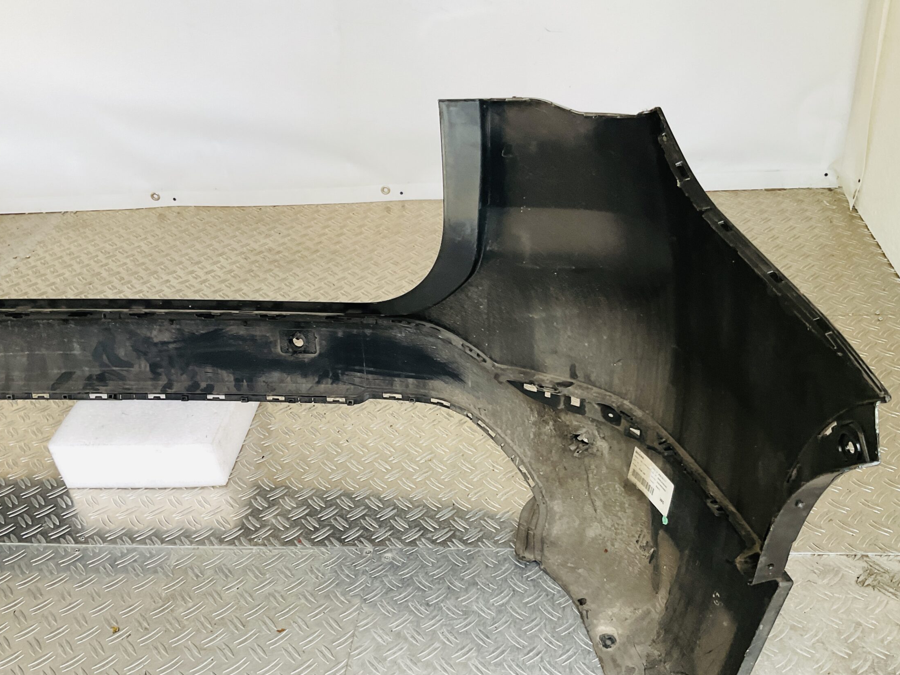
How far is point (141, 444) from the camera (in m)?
1.353
